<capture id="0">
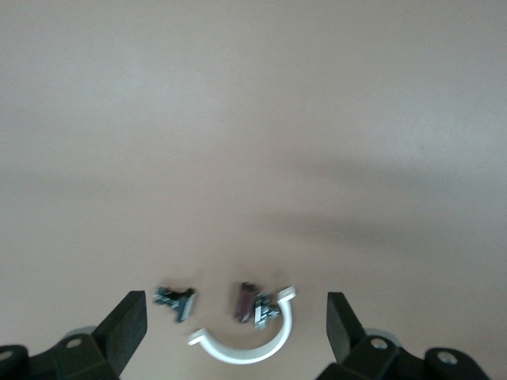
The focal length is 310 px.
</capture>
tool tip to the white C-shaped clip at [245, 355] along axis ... 353 mm
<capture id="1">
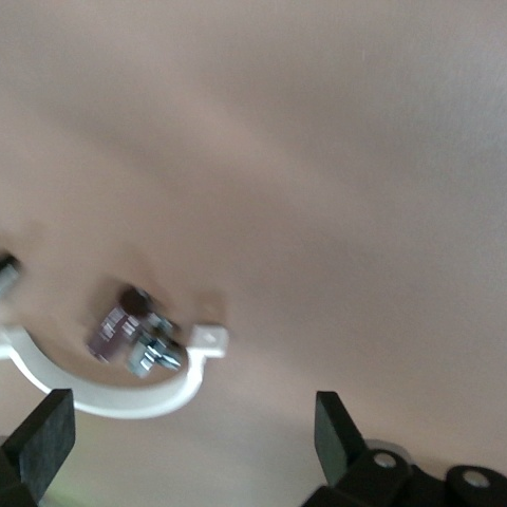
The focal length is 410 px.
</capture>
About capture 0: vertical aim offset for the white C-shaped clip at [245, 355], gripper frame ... 255 mm down
